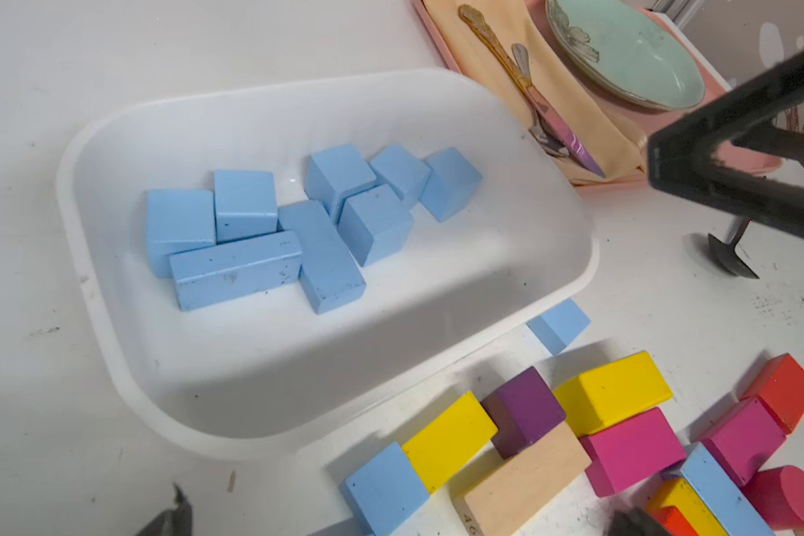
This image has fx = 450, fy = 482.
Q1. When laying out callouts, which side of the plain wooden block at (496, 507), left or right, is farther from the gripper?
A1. right

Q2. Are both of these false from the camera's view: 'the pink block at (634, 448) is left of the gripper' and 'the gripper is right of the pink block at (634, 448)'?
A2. yes

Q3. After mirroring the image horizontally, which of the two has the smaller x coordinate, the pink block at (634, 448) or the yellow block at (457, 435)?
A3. the pink block

